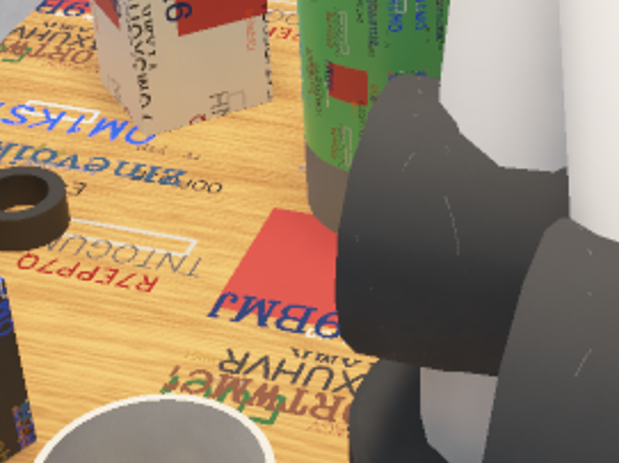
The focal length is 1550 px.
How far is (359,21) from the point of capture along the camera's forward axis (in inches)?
27.04

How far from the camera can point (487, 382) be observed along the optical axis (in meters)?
0.547

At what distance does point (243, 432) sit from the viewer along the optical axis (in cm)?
55.2

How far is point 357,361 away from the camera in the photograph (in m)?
0.688

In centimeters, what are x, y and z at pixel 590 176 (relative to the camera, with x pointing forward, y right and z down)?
(39.9, 7.3, -1.4)

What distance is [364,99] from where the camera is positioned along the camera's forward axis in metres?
0.710

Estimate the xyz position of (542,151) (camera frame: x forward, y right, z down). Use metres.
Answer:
(0.507, 0.077, -0.026)

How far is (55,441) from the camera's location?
54.6cm

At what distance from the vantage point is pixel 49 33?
3.094 ft

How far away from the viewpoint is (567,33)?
421mm

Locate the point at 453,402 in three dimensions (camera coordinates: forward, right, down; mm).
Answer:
(564, 53, 63)

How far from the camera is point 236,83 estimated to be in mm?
851
